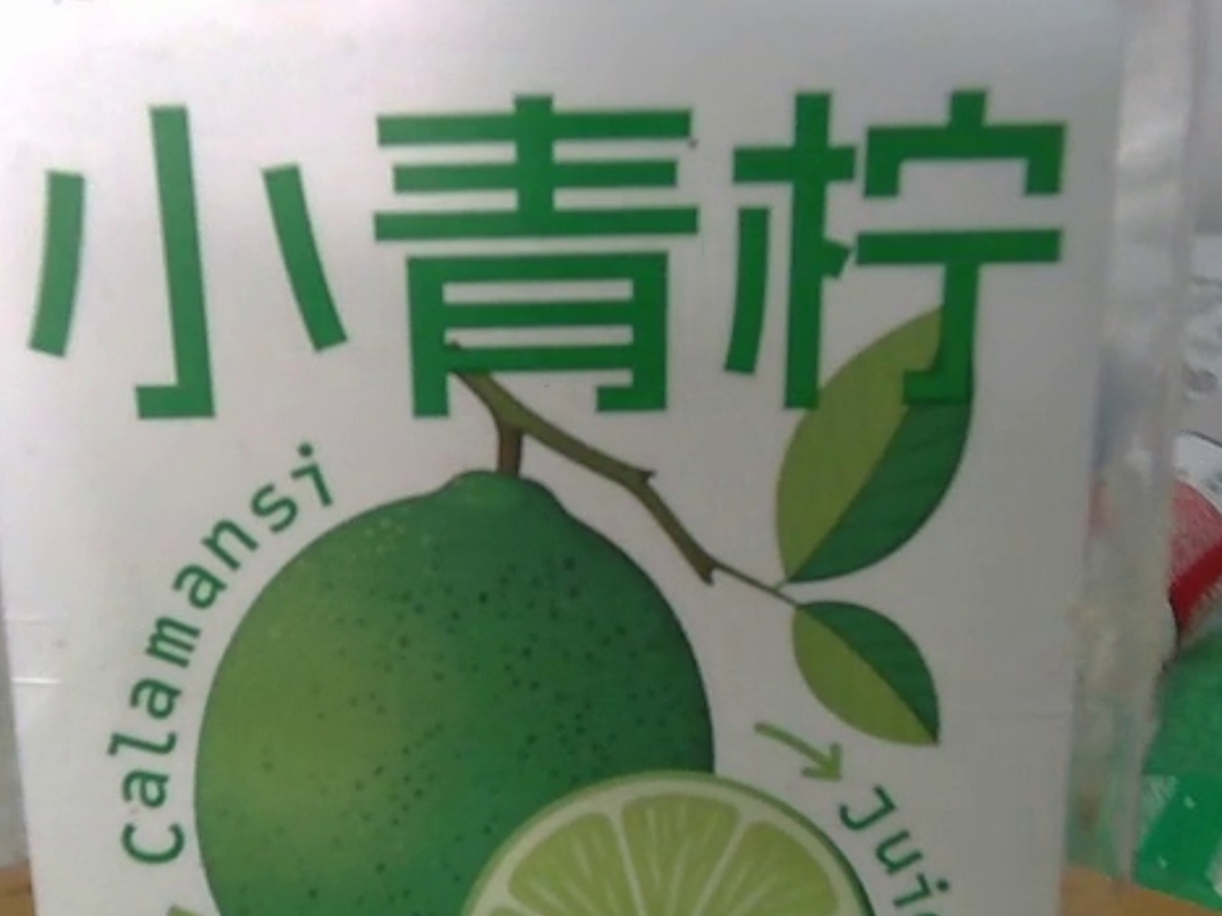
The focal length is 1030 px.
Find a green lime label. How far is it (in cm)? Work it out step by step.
Pixel: (535, 563)
Edge pixels: (1, 557), (1079, 557)
Size in pixels = 1079 − 1 = 1078 px
Actual size ≈ 5.4 cm
Distance = focal length × actual size / size in pixels = 1030 × 5.4 / 1078 = 5.2 cm
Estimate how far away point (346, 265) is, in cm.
4.9
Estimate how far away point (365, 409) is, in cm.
5.0
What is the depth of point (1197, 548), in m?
0.332
